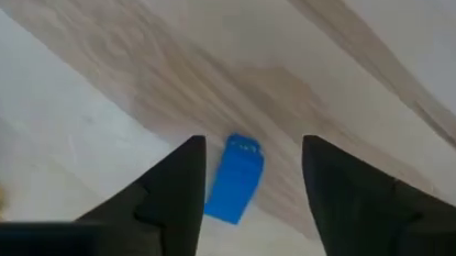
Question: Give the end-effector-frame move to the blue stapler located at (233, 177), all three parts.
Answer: Left by 0.6 centimetres, down by 3.4 centimetres, forward by 3.6 centimetres.

